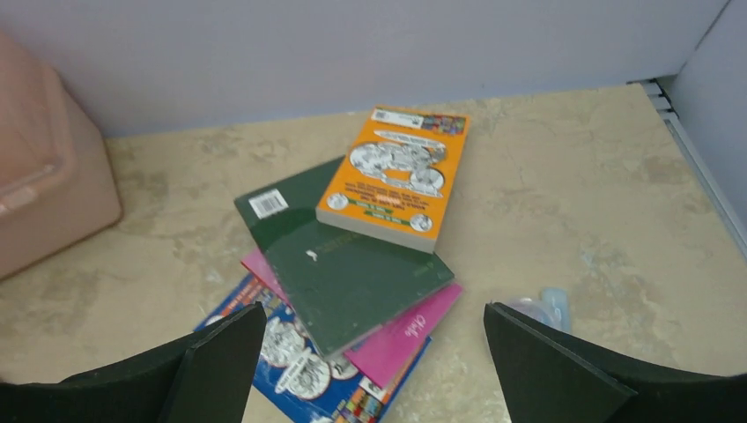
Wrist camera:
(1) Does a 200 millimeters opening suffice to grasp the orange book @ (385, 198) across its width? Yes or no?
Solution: Yes.
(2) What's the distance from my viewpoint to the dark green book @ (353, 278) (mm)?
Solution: About 376 millimeters.
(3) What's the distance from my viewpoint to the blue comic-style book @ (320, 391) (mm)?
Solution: About 339 millimeters.
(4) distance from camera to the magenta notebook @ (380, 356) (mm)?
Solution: About 341 millimeters.
